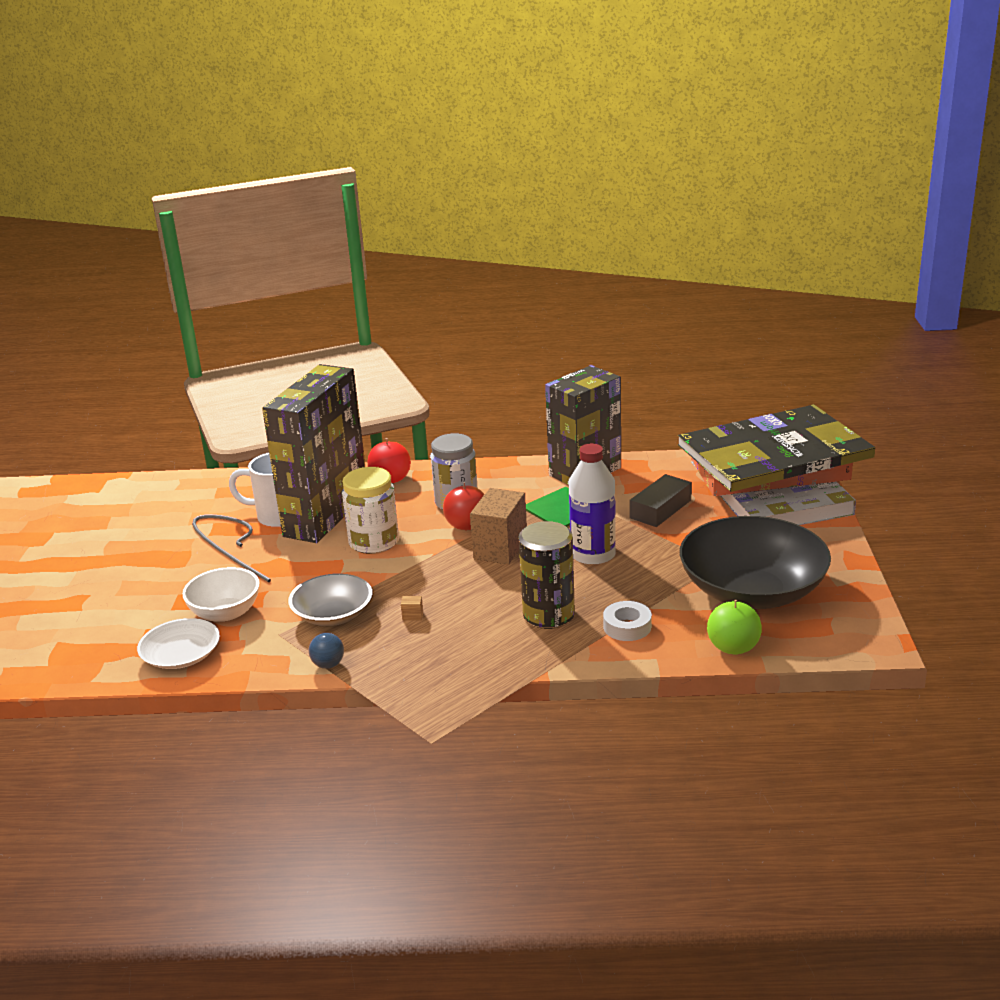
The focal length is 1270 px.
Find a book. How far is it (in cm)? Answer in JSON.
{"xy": [774, 447], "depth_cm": 180.9}
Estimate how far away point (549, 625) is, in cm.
157.3
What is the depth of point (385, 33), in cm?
442.5
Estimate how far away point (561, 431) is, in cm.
186.7
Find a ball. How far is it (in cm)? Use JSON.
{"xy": [326, 650], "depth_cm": 150.8}
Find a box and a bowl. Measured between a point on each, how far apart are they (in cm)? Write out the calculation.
Box: pixel (313, 449), depth ≈ 174.2 cm
Bowl: pixel (330, 599), depth ≈ 165.7 cm
Gap in the image plane ≈ 20.3 cm
Depth gap = 174.2 − 165.7 = 8.5 cm
Total distance = √(gap in the image plane² + depth gap²) = √(20.3² + 8.5²) = 22.0 cm
